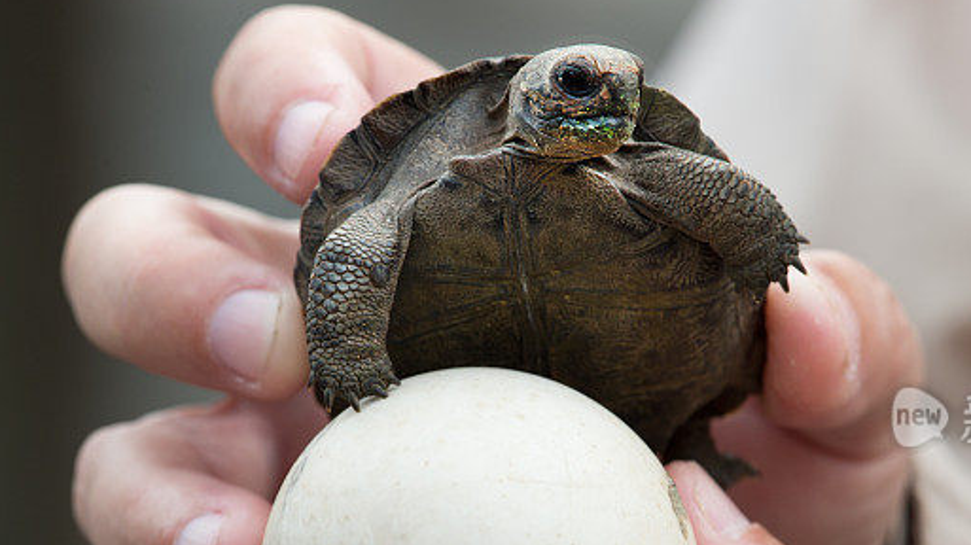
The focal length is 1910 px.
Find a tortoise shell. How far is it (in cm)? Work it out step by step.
Location: (546, 260)
Edge pixels: (345, 139), (758, 385)
Apparent size = √((758 - 345)² + (385 - 139)²) = 481 px
Actual size ≈ 6.2 cm
Distance = focal length · actual size / apparent size = 1910 · 6.2 / 481 = 24.6 cm
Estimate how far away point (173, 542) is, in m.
0.27
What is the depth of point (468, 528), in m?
0.23
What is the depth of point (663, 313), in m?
0.25
